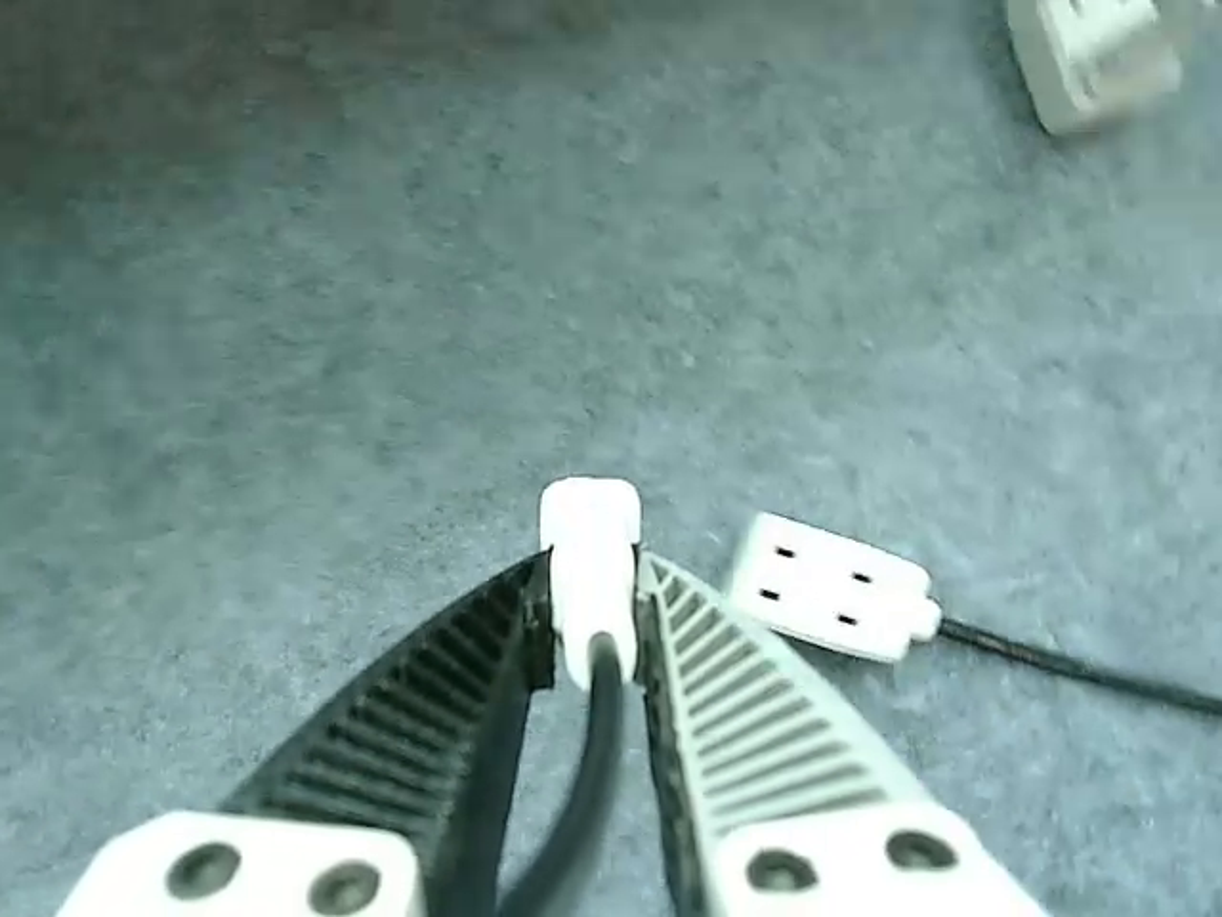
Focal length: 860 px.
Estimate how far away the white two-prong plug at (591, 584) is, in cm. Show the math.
Physical size ≈ 1.2 cm
Edge pixels: (550, 584), (634, 584)
Apparent size = 634 - 550 = 84 px
Depth = focal length · physical size / apparent size = 860 · 1.2 / 84 = 12.3 cm
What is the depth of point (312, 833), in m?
0.074
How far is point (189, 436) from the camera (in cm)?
26.5
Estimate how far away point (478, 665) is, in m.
0.105
